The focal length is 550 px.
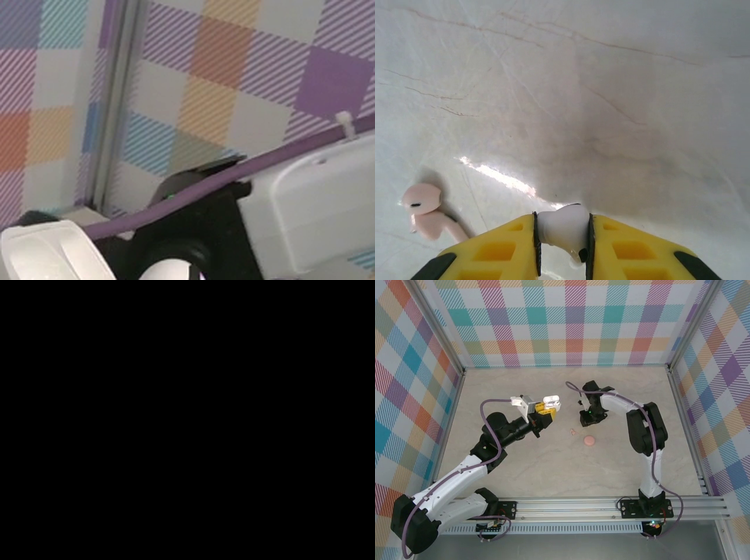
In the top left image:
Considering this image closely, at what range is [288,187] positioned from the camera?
0.257m

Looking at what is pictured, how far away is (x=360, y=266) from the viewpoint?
74.7 cm

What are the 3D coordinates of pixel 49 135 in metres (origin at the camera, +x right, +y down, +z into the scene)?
(-0.212, -0.007, 0.833)

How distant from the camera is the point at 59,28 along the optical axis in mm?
786

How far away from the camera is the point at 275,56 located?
781 millimetres

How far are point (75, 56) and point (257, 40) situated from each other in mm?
269

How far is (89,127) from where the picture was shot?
0.915 m

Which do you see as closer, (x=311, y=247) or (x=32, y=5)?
(x=311, y=247)

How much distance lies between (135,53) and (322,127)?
32.4 centimetres

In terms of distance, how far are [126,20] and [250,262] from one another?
66.2 centimetres

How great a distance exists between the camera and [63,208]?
90.6 centimetres

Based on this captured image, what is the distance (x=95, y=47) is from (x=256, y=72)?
0.254 metres

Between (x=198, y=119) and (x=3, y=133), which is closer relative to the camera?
(x=3, y=133)

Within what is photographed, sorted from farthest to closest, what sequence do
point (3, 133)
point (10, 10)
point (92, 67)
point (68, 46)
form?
point (92, 67) → point (68, 46) → point (3, 133) → point (10, 10)

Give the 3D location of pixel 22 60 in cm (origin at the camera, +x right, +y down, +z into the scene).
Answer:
(-22.2, -10.6, 74.2)

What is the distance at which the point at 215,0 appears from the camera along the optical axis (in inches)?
32.23

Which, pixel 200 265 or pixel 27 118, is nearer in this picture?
pixel 200 265

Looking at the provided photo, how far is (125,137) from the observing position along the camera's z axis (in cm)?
93.6

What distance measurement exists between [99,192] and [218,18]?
0.356m

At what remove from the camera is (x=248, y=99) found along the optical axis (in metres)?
0.811

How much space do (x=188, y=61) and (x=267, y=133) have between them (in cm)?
16.7

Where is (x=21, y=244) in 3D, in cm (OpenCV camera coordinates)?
(-2.1, 1.3, 6.8)

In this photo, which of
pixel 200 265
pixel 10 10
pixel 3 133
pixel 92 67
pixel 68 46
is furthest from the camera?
pixel 92 67
